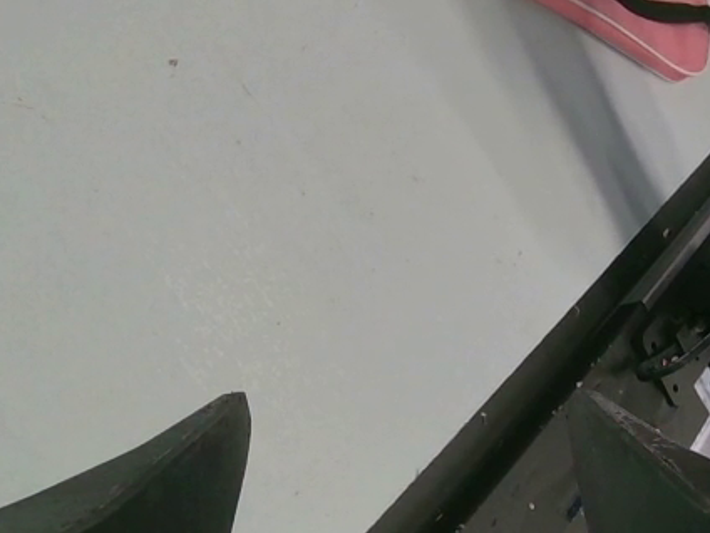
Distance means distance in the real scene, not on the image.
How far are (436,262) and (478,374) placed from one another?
0.074 metres

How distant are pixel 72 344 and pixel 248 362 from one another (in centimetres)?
7.8

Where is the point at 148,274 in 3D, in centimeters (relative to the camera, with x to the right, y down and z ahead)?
(-9.2, 0.4, 30.4)

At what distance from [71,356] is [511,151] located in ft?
0.970

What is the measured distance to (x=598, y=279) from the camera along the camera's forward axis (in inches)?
18.48

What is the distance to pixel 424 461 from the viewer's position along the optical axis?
1.193ft

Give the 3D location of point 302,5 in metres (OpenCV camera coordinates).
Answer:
(-0.028, -0.142, 0.371)

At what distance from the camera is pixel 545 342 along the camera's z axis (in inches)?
16.92

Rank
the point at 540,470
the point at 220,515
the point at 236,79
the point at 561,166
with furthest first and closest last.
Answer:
the point at 561,166, the point at 540,470, the point at 236,79, the point at 220,515

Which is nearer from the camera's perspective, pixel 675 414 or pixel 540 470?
pixel 540 470

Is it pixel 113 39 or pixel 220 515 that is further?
pixel 113 39

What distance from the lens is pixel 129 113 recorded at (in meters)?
0.313

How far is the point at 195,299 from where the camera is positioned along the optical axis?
0.313m

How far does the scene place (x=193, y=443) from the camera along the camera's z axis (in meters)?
0.113

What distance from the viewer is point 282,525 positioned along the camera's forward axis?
0.315 m

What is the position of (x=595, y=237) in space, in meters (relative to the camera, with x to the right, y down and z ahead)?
(0.177, -0.022, 0.471)

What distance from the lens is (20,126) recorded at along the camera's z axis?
0.948 ft

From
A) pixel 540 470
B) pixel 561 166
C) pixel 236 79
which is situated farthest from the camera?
pixel 561 166

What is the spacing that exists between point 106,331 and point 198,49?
0.474 feet

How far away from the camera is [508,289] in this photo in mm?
417

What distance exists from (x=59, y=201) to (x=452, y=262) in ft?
0.702

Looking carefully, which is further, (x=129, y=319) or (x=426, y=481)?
(x=426, y=481)
